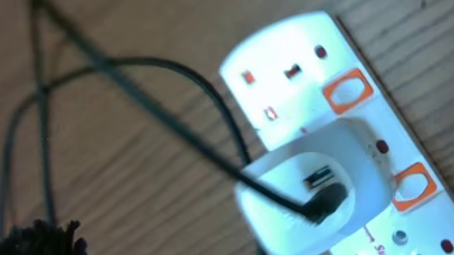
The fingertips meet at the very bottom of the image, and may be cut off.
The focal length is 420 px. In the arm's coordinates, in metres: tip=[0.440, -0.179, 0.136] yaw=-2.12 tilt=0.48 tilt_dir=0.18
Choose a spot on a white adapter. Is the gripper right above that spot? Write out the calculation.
White adapter: at (324, 159)
Spot straight below the gripper: (346, 161)
Error right in the picture: about -0.009 m
Error up in the picture: about 0.000 m
Picture right, in the arm's axes = (cos(yaw), sin(yaw)) = (cos(-2.12), sin(-2.12)) = (-0.522, -0.853)
Picture up, in the arm's axes = (-sin(yaw), cos(yaw)) = (0.853, -0.522)
Move = error right * picture right + error up * picture up = -0.009 * (-0.522, -0.853) + 0.000 * (0.853, -0.522) = (0.005, 0.008) m
New position = tip + move = (0.440, -0.179) + (0.005, 0.008) = (0.445, -0.171) m
Length of the move = sqrt(0.005^2 + 0.008^2) = 0.009 m
Lined up (within 0.02 m)? 0.009 < 0.02, so yes
